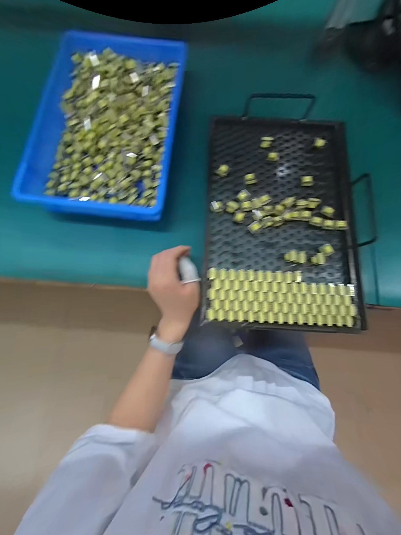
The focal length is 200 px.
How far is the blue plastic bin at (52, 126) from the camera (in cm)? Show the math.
Opposite edges: (112, 35), (84, 215)
Actual size ≈ 34.4 cm
Size in pixels = sqrt((112 - 84)^2 + (215 - 35)^2) = 182 px
Depth = focal length * actual size / size in pixels = 200 * 34.4 / 182 = 37.8 cm
